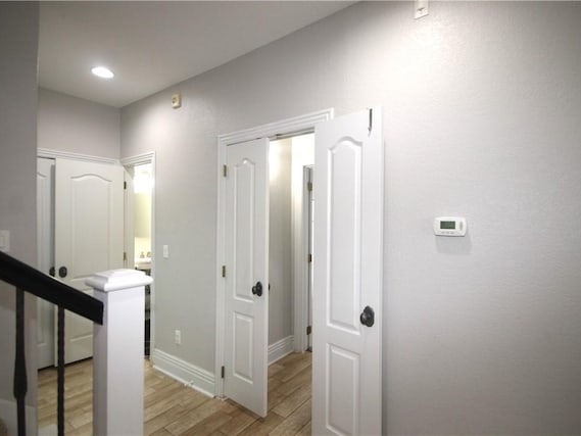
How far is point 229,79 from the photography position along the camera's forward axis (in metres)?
2.44

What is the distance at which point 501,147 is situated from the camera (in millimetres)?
1309

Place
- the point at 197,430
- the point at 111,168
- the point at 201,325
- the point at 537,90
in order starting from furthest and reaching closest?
1. the point at 111,168
2. the point at 201,325
3. the point at 197,430
4. the point at 537,90

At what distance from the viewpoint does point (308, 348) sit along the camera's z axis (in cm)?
342

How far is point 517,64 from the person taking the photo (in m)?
1.28

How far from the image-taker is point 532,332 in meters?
1.25

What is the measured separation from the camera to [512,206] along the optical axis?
128 centimetres

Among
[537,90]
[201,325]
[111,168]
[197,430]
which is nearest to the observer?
[537,90]

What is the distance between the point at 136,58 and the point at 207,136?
796 mm

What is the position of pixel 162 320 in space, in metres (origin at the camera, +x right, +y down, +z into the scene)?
(-1.31, 1.05, 3.04)

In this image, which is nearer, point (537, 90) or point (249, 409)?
point (537, 90)

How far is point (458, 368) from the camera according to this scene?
55.9 inches

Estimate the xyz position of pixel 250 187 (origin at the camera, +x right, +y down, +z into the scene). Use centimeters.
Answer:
(-30, -24, 225)

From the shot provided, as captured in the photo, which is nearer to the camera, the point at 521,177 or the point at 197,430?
the point at 521,177

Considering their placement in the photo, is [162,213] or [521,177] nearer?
[521,177]

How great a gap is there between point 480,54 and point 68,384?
157 inches

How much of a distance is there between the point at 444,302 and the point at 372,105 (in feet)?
3.81

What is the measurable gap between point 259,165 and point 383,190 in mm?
990

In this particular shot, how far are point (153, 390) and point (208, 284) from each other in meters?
1.07

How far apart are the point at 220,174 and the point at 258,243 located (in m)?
0.71

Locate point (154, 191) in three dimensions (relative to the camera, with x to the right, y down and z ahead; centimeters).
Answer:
(-141, -28, 309)

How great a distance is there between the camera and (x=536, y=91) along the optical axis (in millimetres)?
1236

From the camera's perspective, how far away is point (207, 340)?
2.60 metres
